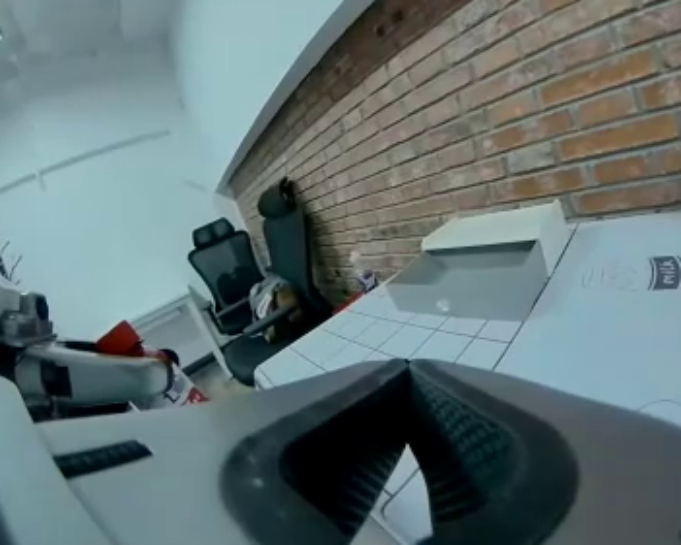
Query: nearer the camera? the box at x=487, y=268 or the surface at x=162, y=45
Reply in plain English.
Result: The box at x=487, y=268.
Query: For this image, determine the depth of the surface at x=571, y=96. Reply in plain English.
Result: 37.1 centimeters from the camera.
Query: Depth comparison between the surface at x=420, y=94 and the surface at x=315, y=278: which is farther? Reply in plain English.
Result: The surface at x=315, y=278, I'd say.
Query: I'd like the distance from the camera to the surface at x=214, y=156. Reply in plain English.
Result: The camera is 209.3 centimeters from the surface at x=214, y=156.
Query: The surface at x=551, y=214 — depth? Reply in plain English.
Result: Close to 39.8 centimeters.
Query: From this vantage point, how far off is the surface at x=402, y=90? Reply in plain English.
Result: 68.5 centimeters from the camera.
